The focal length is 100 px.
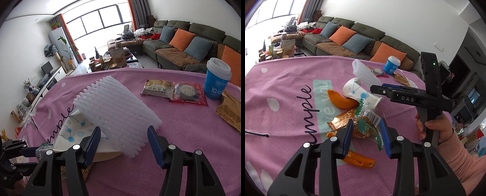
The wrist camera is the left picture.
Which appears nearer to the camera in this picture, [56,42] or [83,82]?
[83,82]

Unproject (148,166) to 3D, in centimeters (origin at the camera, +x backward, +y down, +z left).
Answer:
(-9.5, 8.4, -3.5)

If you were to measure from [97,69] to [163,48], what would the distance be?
1103mm

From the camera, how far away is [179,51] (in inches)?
42.68

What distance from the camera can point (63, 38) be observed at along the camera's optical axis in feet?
7.600

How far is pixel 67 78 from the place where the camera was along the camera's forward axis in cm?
37.5

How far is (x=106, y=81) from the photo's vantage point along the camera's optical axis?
0.156 m

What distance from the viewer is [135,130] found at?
119 mm

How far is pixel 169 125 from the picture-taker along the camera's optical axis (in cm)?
12.7

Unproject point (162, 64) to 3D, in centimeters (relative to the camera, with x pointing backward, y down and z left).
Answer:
(-132.0, -51.2, -62.7)

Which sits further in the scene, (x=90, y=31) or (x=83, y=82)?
(x=90, y=31)

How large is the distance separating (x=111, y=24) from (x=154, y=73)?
4894 mm

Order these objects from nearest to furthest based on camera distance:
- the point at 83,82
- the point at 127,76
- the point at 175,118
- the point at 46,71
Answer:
1. the point at 175,118
2. the point at 127,76
3. the point at 83,82
4. the point at 46,71

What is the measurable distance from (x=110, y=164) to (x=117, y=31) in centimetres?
498.4

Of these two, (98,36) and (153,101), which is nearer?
(153,101)

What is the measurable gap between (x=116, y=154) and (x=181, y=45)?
5.315 ft

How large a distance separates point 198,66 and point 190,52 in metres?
0.371

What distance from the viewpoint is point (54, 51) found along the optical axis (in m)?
2.194

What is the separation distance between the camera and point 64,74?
2.470m

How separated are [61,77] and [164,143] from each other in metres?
2.858

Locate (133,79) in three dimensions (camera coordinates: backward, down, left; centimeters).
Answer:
(-22.8, -4.3, -3.0)

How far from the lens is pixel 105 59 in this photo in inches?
39.64

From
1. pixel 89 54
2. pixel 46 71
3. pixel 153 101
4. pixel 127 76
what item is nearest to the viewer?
pixel 153 101
